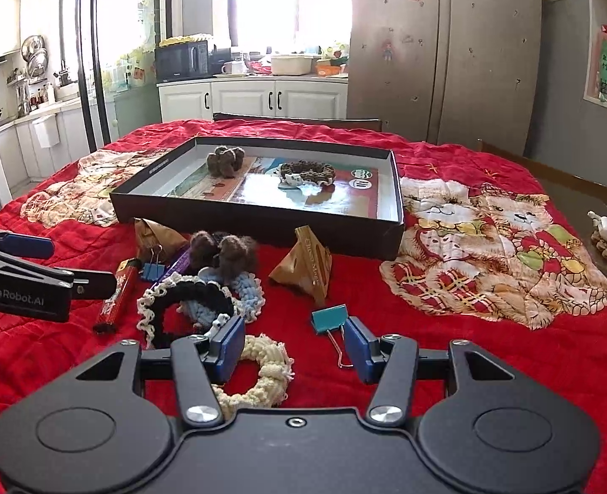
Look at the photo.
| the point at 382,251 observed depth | 0.280 m |
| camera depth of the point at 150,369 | 0.079 m |
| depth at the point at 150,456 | 0.040 m |
